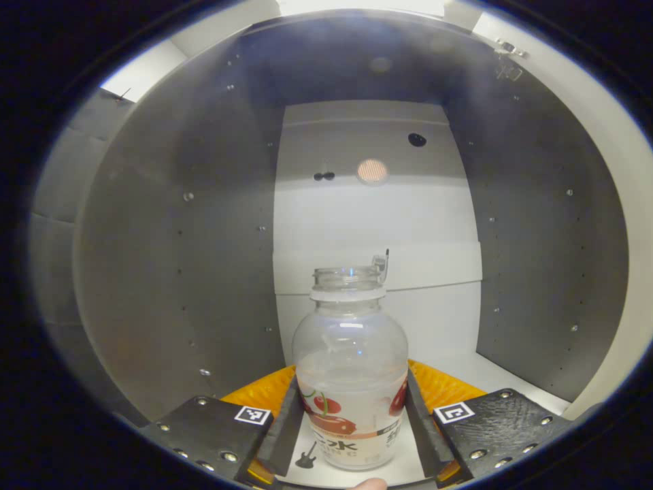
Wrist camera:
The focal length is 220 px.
(1) Judge whether the spot at pixel (x=451, y=282) lies more than 0.2 m away from the camera.
Solution: Yes
(2) Judge whether the spot at pixel (x=494, y=260) lies more than 0.6 m away from the camera.
Solution: No
(3) Judge whether the spot at pixel (x=460, y=318) lies more than 0.53 m away from the camera.
Solution: No
(4) Judge whether the spot at pixel (x=283, y=374) lies more than 0.08 m away from the camera.
Solution: Yes
(5) Judge whether the spot at pixel (x=198, y=301) lies more than 0.061 m away from the camera.
Solution: Yes
(6) Judge whether the spot at pixel (x=400, y=123) lies more than 0.24 m away from the camera.
Solution: Yes
(7) Depth to the spot at pixel (x=295, y=411), please. Use metres.
Solution: I'd estimate 0.080 m.
